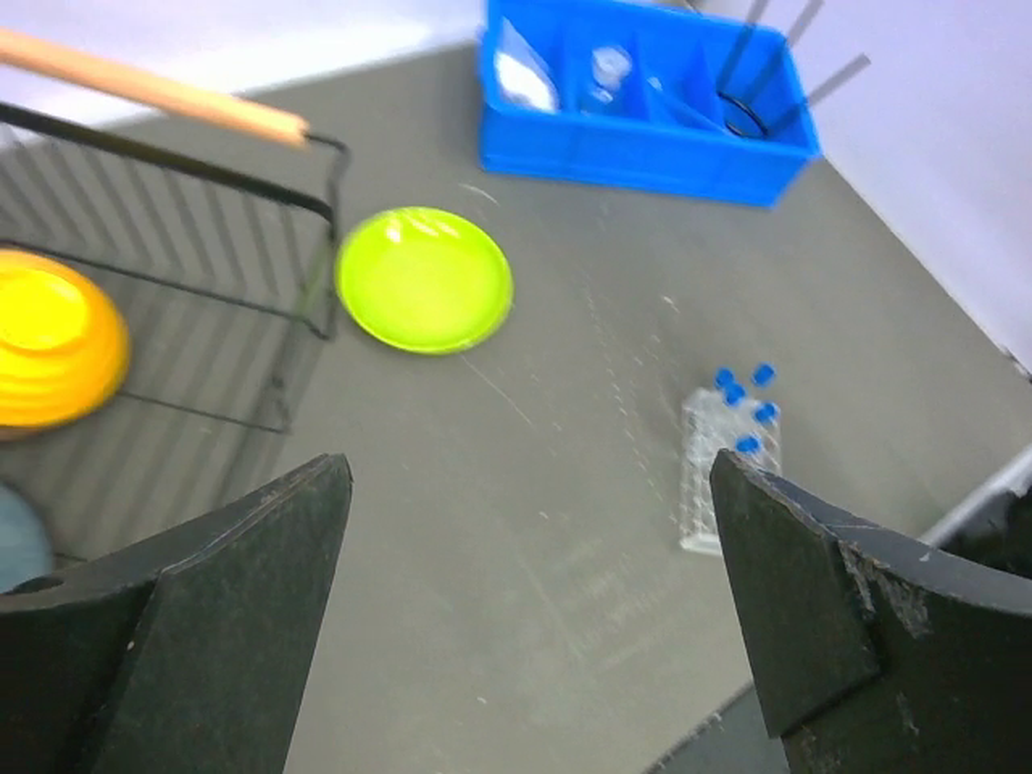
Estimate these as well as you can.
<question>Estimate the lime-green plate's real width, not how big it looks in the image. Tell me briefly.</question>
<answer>I'd estimate 15.3 cm.</answer>
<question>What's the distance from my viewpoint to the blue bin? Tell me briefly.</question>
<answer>Roughly 61.7 cm.</answer>
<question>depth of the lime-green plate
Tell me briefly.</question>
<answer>Roughly 57.1 cm.</answer>
